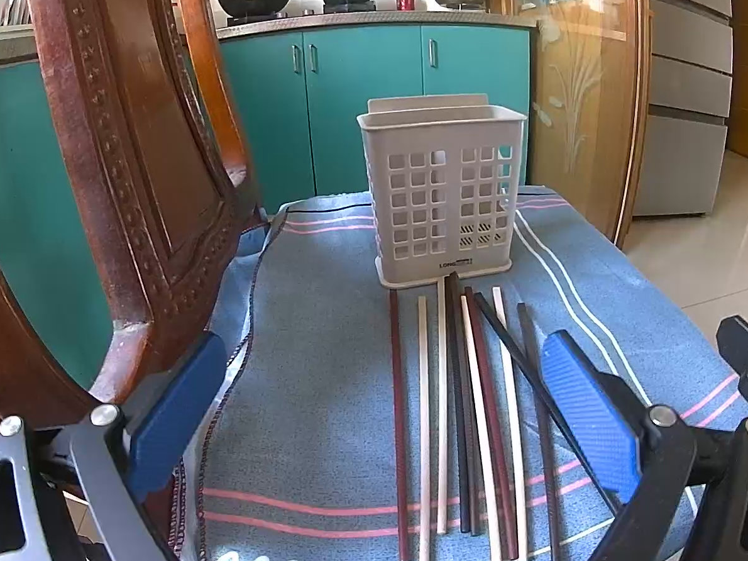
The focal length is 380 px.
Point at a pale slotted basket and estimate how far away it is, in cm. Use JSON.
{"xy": [442, 192], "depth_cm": 32.5}
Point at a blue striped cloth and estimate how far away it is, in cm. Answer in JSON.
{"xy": [311, 387], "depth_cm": 24.2}
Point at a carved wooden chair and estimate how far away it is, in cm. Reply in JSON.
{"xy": [104, 123], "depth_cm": 15.1}
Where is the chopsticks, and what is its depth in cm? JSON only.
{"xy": [462, 419], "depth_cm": 20.7}
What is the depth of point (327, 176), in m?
1.418
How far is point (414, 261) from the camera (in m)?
0.349
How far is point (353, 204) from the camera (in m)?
0.495
